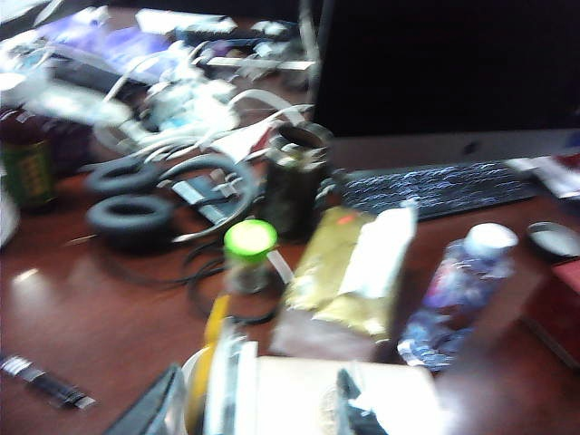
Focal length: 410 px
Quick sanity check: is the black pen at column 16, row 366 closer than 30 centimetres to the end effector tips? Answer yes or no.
No.
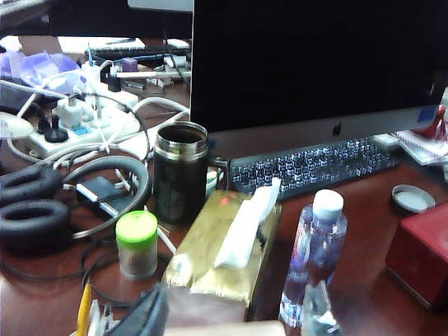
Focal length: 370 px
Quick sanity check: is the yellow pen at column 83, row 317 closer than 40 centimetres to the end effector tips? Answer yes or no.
Yes.
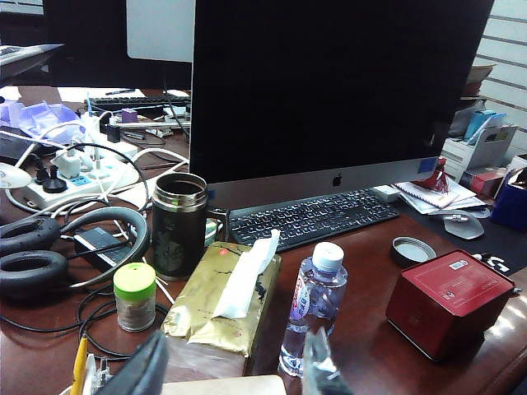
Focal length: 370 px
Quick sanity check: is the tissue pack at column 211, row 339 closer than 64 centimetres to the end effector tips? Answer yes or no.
Yes.
